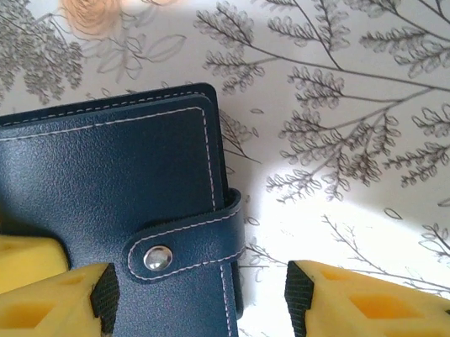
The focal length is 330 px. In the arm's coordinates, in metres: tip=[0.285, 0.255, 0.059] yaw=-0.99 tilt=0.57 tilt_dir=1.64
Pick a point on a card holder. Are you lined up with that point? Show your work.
Card holder: pixel (116, 176)
Where the gripper would land: (233, 245)
Error right in the image ≈ -0.030 m
Error up in the image ≈ 0.026 m
Image right, in the arm's axes = (cos(yaw), sin(yaw)) = (cos(-0.99), sin(-0.99)) = (0.549, -0.836)
Image up, in the arm's axes = (-sin(yaw), cos(yaw)) = (0.836, 0.549)
Move = error right × image right + error up × image up = -0.030 × (0.549, -0.836) + 0.026 × (0.836, 0.549) = (0.005, 0.039) m
New position = tip + move = (0.285, 0.255) + (0.005, 0.039) = (0.290, 0.294) m
Length of the move = √(0.005² + 0.039²) = 0.039 m
Lined up (within 0.02 m)? 0.039 ≥ 0.02, so no
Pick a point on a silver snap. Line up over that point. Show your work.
Silver snap: pixel (157, 258)
Where the gripper would land: (233, 245)
Error right in the image ≈ -0.021 m
Error up in the image ≈ -0.002 m
Image right, in the arm's axes = (cos(yaw), sin(yaw)) = (cos(-0.99), sin(-0.99)) = (0.549, -0.836)
Image up, in the arm's axes = (-sin(yaw), cos(yaw)) = (0.836, 0.549)
Move = error right × image right + error up × image up = -0.021 × (0.549, -0.836) + (-0.002) × (0.836, 0.549) = (-0.013, 0.016) m
New position = tip + move = (0.285, 0.255) + (-0.013, 0.016) = (0.272, 0.271) m
Length of the move = √((-0.013)² + 0.016²) = 0.021 m
Lined up already (within 0.02 m)? 0.021 ≥ 0.02, so no
